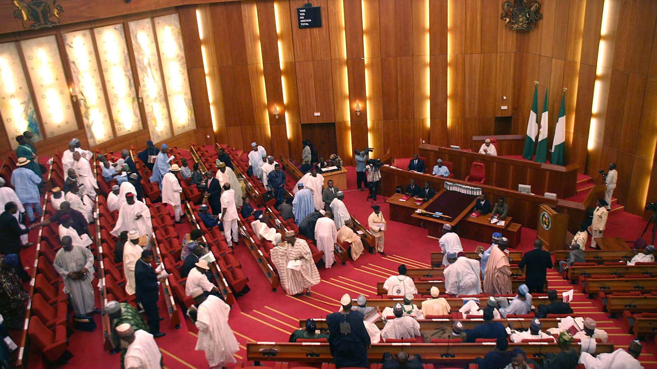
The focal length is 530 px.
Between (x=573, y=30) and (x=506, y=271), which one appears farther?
(x=573, y=30)

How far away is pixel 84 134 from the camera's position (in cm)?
1316

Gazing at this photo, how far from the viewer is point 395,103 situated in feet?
53.3

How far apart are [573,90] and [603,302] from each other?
6987 millimetres

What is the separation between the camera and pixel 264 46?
15.9m

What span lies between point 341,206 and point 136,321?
5.54 metres

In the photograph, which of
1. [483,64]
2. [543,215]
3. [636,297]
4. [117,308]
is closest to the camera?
[117,308]

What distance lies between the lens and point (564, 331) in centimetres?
604

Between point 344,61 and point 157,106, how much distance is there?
570 centimetres

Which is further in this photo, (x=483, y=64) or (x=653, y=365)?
(x=483, y=64)

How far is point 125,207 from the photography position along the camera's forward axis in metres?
8.48

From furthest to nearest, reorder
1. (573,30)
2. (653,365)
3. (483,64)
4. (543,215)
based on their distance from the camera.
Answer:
(483,64) > (573,30) > (543,215) > (653,365)

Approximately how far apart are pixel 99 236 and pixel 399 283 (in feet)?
15.9

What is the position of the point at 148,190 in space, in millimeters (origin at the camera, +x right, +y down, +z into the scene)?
(-3795, 125, 11078)

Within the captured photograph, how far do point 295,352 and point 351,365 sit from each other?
0.75 m

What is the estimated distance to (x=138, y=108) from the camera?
14672mm

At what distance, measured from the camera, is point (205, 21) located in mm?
15695

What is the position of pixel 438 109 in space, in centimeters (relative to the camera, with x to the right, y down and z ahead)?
(338, -232, 1616)

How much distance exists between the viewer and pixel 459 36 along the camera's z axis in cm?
1539

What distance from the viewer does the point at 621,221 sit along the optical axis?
11.4 meters

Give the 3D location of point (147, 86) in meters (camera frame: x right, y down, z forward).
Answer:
(-5.15, -2.79, 14.92)

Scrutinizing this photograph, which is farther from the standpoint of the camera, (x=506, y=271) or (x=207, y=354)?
(x=506, y=271)

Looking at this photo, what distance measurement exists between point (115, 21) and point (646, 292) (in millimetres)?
13236
